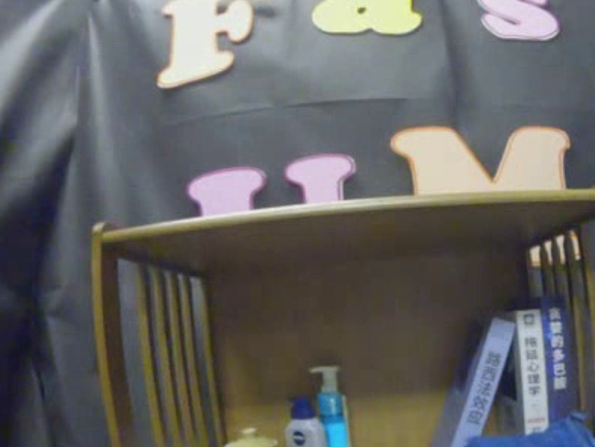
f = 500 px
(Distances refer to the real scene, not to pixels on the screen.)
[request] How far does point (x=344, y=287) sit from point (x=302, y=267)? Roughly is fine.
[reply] 79 millimetres
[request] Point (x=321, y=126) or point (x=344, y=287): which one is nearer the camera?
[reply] Point (x=344, y=287)
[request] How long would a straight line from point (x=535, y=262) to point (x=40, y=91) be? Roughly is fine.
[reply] 1070 millimetres
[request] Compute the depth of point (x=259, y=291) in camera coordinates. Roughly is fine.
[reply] 827 millimetres
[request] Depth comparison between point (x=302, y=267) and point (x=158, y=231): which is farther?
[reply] Point (x=302, y=267)
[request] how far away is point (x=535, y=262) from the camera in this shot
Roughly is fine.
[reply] 738 millimetres
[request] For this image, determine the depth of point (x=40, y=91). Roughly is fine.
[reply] 951 millimetres
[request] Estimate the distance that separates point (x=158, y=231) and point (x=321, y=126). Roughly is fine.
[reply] 529 millimetres
